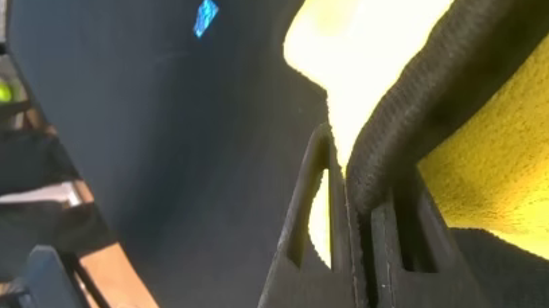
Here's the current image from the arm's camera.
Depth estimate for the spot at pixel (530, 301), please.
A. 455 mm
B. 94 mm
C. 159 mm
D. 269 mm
C.
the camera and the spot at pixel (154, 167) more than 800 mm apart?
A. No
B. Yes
A.
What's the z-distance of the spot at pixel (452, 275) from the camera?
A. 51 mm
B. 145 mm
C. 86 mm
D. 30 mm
C.
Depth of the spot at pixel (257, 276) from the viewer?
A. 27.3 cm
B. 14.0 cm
A.
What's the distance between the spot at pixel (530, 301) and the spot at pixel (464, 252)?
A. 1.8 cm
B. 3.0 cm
B.
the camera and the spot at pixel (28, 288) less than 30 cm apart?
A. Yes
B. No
B.
